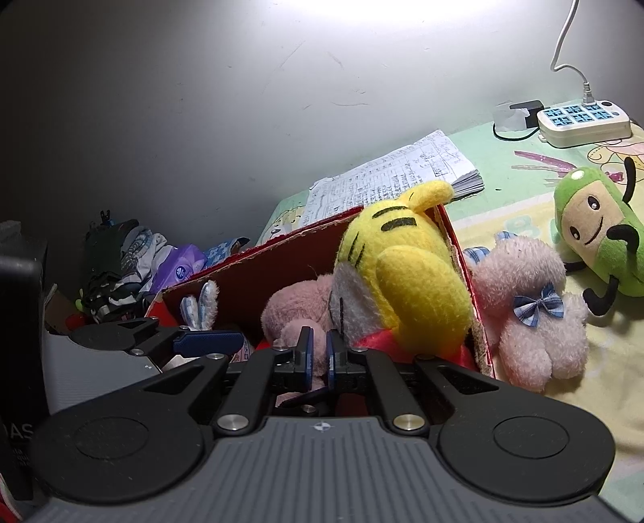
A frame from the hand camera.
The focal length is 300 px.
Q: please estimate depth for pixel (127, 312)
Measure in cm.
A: approximately 64 cm
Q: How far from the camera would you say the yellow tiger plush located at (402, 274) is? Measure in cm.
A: approximately 10 cm
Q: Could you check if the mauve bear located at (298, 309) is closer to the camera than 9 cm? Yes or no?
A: no
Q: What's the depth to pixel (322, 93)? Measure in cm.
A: approximately 51 cm
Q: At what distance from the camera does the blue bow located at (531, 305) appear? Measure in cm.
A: approximately 17 cm
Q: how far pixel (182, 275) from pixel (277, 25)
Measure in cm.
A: approximately 55 cm
